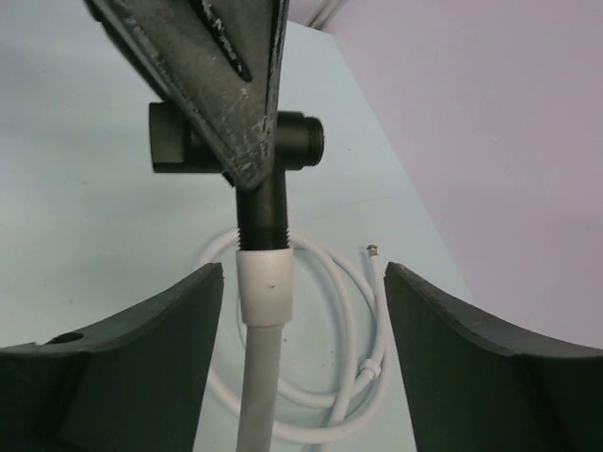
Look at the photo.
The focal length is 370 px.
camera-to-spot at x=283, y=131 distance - 13.7 centimeters
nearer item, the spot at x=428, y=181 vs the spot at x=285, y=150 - the spot at x=285, y=150
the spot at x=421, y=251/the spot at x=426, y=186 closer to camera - the spot at x=421, y=251
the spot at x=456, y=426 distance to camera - 7.2 centimeters
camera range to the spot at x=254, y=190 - 13.2 centimeters
